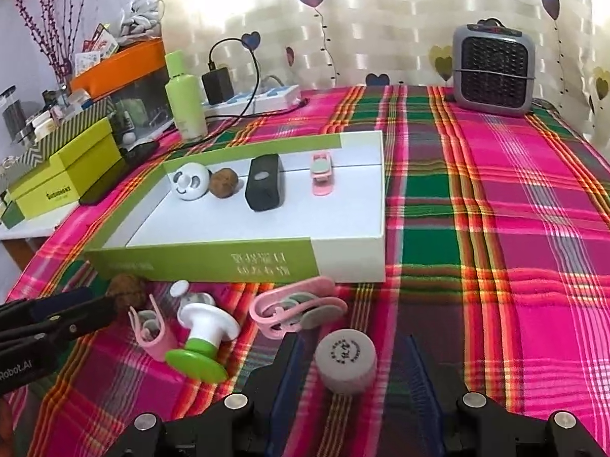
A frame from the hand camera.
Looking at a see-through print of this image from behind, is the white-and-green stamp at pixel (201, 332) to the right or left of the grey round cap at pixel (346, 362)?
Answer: Right.
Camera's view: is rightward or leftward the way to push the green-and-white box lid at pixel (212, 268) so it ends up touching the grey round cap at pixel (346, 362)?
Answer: Rightward.
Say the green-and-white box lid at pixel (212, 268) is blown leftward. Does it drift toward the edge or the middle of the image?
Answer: The edge.
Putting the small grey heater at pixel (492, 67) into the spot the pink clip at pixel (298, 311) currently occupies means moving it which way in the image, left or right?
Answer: Left.
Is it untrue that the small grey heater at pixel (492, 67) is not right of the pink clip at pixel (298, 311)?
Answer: Yes.
